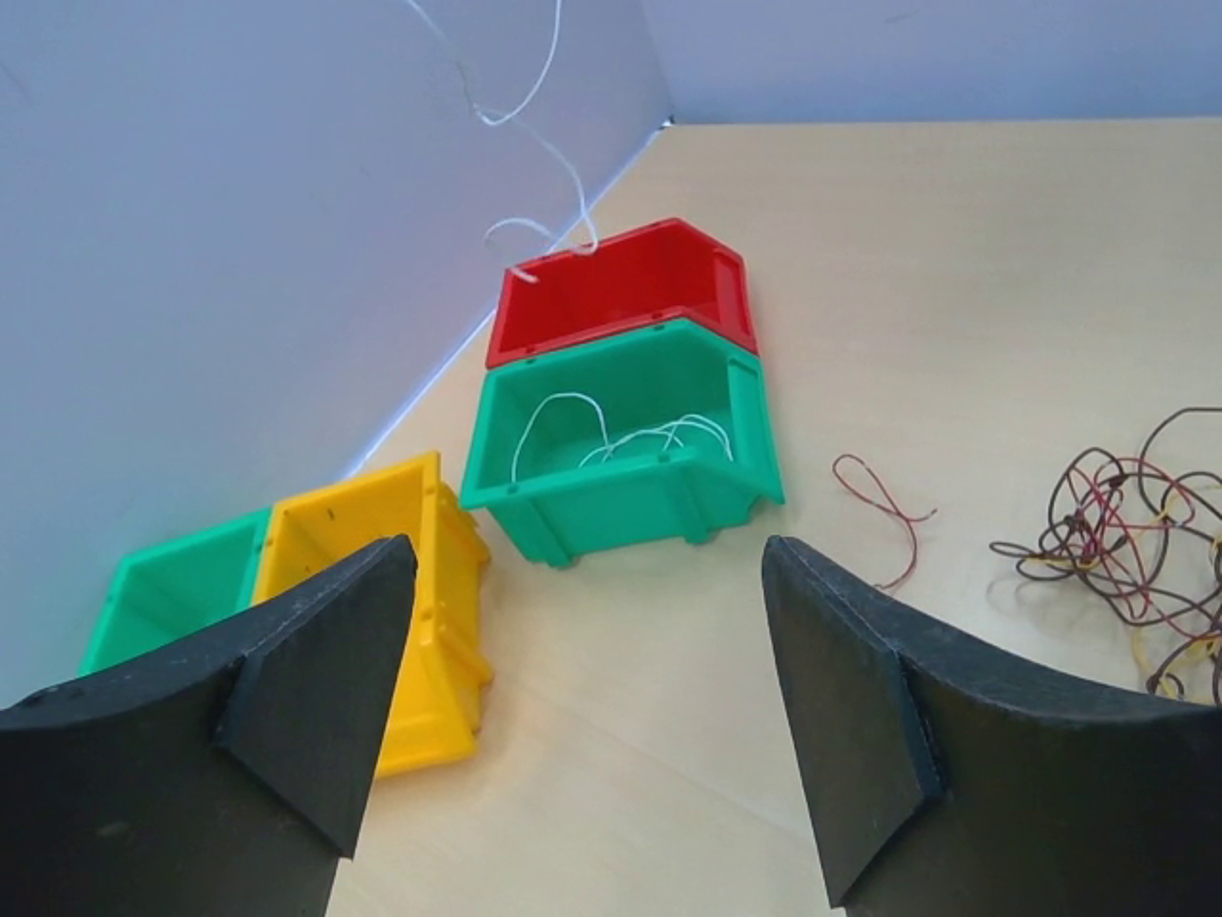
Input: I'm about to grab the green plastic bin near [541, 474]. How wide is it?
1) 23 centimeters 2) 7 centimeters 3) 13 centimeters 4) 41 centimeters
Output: 3) 13 centimeters
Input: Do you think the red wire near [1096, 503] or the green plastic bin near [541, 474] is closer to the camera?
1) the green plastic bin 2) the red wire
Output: 2) the red wire
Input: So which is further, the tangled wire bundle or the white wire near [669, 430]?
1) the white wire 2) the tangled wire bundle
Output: 1) the white wire
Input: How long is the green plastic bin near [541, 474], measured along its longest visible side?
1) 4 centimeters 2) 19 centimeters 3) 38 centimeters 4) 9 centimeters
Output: 2) 19 centimeters
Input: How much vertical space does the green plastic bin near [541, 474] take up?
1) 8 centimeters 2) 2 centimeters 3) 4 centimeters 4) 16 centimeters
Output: 1) 8 centimeters
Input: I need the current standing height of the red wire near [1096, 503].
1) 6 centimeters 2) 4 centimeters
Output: 2) 4 centimeters
